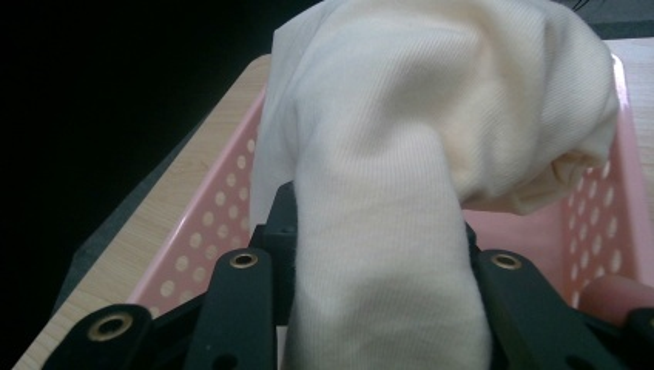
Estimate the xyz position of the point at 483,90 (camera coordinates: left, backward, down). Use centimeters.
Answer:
(-3.8, -8.0, -2.3)

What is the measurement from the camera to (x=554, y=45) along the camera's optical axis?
83mm

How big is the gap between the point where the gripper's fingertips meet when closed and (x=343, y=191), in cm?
4.4

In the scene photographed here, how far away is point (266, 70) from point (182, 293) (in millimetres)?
313

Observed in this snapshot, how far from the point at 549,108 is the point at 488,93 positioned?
17 mm

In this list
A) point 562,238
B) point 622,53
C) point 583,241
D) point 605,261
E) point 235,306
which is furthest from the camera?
point 622,53

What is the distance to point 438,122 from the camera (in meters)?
0.08

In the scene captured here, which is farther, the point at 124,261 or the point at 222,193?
the point at 124,261

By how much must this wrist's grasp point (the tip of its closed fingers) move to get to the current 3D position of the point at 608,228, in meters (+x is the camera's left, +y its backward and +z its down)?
(-0.111, -0.029, 0.012)

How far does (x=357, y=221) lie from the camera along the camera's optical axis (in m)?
0.07

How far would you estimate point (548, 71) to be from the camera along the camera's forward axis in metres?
0.08

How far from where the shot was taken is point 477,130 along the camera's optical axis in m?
0.08

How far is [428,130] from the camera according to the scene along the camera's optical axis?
7.6 cm

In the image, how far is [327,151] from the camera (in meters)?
0.07

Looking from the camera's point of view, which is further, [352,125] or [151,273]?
[151,273]

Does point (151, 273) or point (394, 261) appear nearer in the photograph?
point (394, 261)

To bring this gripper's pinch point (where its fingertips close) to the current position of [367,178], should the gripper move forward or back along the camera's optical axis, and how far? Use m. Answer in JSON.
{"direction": "back", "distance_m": 0.044}

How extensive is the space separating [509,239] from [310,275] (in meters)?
0.18

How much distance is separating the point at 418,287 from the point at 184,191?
0.32 metres

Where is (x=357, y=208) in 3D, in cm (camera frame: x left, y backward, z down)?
(-0.6, -6.7, 0.5)

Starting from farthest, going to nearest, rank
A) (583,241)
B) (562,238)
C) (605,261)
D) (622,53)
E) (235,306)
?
1. (622,53)
2. (562,238)
3. (583,241)
4. (605,261)
5. (235,306)

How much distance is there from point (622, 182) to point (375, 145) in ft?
0.41

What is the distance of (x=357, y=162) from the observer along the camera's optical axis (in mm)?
70

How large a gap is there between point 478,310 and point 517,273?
0.01 metres

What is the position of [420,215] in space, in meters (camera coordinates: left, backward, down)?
(-0.018, -0.065, 0.006)

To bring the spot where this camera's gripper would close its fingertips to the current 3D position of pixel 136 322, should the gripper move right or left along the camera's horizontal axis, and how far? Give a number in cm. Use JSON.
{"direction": "left", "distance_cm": 4.2}

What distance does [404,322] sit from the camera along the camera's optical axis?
0.06 meters
